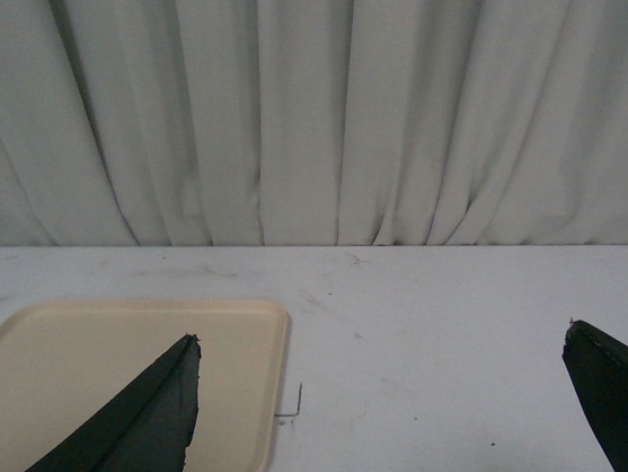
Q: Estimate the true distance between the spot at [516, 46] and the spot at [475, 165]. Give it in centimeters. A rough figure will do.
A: 14 centimeters
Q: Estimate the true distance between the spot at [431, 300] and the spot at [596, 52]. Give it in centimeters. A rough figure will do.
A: 32 centimeters
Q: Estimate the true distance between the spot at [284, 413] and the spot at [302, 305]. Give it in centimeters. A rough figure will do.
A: 15 centimeters
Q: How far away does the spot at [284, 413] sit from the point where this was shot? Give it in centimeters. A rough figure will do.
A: 39 centimeters
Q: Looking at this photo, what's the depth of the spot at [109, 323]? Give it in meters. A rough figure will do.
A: 0.50 meters
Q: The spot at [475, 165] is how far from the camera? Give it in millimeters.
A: 532 millimeters
